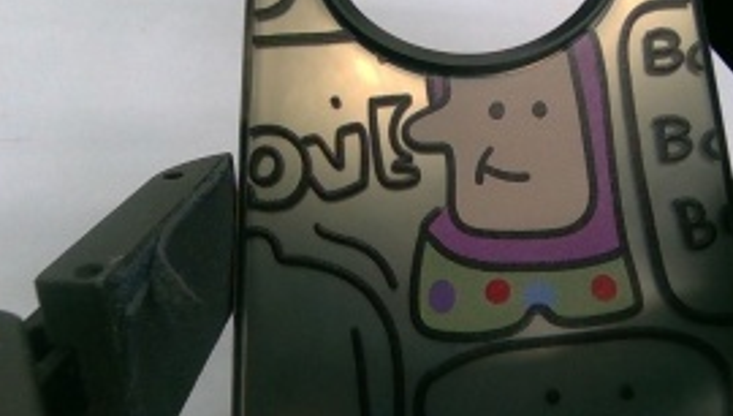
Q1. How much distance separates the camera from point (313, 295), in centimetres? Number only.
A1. 8

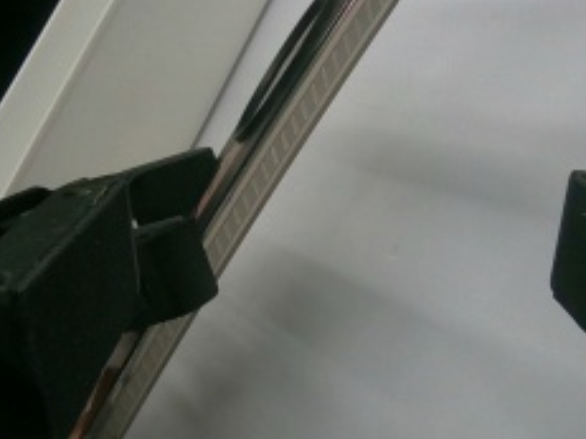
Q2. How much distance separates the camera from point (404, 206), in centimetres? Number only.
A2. 24

